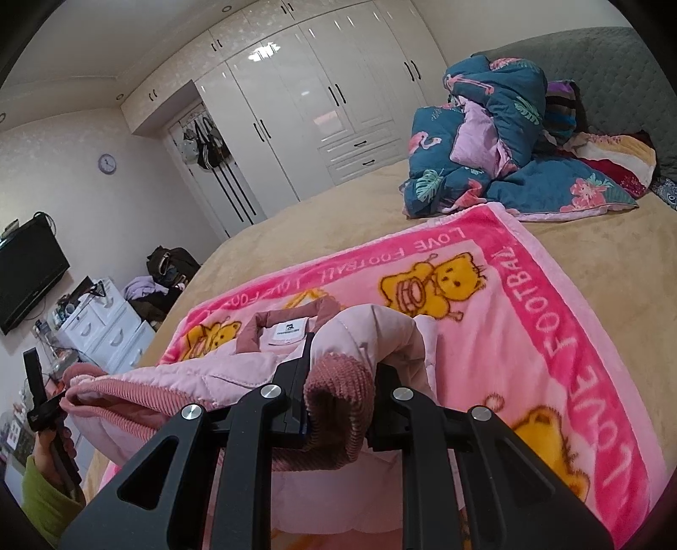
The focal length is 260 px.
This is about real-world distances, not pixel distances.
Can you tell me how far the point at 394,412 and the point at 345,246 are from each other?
755mm

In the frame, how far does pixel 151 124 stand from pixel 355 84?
8.018 feet

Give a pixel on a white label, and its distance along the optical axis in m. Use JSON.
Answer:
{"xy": [288, 328], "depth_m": 0.530}

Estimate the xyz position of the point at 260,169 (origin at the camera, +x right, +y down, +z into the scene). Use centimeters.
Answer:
(-76.8, -109.1, 236.8)

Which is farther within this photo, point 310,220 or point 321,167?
point 321,167

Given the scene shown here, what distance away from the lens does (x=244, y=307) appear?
0.71 meters

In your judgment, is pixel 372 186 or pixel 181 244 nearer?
pixel 372 186

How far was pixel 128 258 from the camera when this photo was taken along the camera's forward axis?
1.80 meters

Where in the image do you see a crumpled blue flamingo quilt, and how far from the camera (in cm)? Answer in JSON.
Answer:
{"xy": [499, 140], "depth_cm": 62.9}

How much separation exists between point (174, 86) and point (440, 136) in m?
2.79

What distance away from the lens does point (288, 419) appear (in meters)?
0.07

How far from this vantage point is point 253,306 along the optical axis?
69.4cm

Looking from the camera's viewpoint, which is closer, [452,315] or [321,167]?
[452,315]

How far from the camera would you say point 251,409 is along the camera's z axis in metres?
0.07

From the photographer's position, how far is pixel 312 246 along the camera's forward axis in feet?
3.04

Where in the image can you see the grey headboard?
(614,64)

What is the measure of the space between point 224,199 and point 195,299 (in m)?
2.55

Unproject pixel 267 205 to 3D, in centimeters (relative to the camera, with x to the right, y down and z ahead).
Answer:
(-72.6, -75.8, 258.3)

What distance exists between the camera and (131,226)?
190.5cm

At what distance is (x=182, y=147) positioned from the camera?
2616 millimetres
